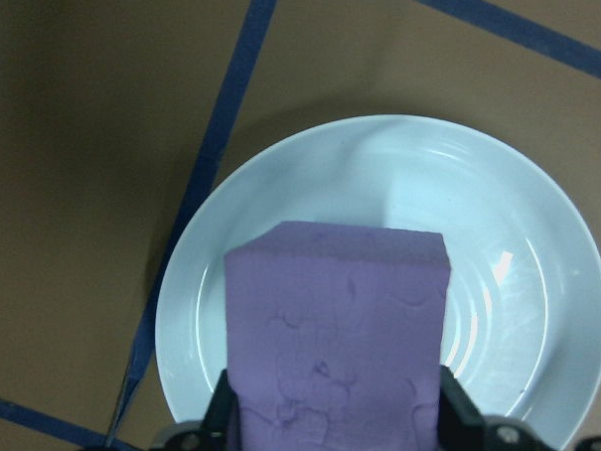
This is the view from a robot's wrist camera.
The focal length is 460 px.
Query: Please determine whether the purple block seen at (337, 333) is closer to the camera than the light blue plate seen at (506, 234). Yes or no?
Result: yes
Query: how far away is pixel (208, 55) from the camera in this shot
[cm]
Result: 20.1
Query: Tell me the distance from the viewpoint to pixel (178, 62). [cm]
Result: 20.2
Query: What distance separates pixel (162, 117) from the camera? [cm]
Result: 21.0
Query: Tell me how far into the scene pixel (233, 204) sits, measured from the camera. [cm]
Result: 20.9
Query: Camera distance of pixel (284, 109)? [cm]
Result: 20.8
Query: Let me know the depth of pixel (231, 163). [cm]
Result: 21.6
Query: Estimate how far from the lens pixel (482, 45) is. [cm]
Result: 20.3
